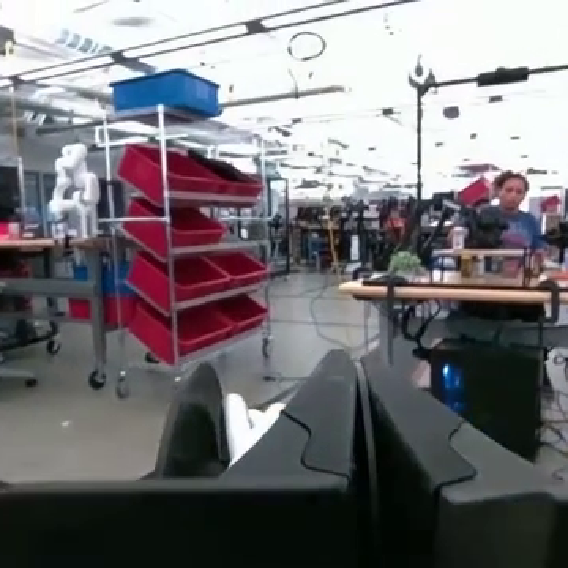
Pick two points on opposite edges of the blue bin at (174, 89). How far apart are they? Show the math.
True size ~ 60.9 cm
Edges: (112, 89), (216, 95)
Size in the image = sqrt((216 - 112)**2 + (95 - 89)**2) = 104 px
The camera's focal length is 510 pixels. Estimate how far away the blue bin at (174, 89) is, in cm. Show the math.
Depth = focal length * true size / size in the image = 510 * 60.9 / 104 = 298.6 cm
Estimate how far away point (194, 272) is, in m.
3.276
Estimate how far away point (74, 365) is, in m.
3.788
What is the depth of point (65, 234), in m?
3.215
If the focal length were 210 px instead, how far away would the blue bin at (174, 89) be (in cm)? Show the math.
Depth = focal length * true size / size in the image = 210 * 60.9 / 104 = 123.0 cm
